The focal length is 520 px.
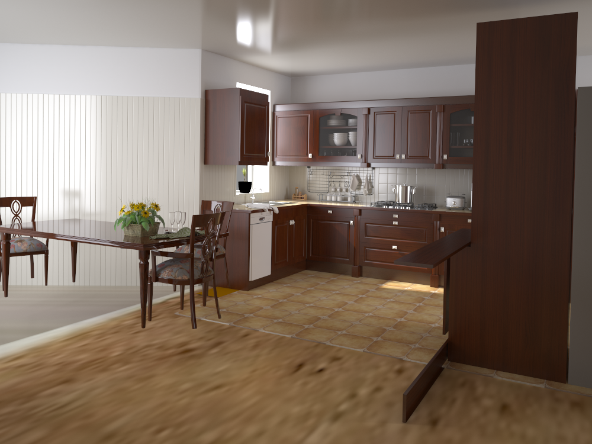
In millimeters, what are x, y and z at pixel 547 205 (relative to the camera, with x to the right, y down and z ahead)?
(1508, -98, 3134)

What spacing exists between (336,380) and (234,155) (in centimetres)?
274

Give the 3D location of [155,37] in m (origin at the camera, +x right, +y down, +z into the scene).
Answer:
(-1.31, -1.73, 4.78)

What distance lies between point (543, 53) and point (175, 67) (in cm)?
355

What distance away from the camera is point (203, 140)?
541 cm

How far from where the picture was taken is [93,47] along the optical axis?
17.1 ft

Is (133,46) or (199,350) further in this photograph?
(133,46)

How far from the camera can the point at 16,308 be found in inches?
181

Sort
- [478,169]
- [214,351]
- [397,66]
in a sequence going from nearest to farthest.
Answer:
[478,169]
[214,351]
[397,66]

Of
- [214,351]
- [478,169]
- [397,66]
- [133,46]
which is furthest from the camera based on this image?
[397,66]

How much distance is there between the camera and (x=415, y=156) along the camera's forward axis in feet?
18.8

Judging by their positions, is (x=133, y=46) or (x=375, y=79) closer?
(x=133, y=46)

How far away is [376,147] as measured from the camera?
593 cm

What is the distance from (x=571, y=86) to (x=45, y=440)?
3.32 meters

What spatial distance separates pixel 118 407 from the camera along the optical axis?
2.81 m

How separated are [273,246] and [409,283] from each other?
154cm

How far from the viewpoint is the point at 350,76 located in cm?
649

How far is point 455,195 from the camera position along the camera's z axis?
19.7ft

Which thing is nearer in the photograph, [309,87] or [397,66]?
[397,66]

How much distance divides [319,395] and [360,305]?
1.91 m

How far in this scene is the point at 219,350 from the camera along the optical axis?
3668mm

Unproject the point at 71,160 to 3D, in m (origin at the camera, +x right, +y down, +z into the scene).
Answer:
(-2.29, -0.63, 5.30)

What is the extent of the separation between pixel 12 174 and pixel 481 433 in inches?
191
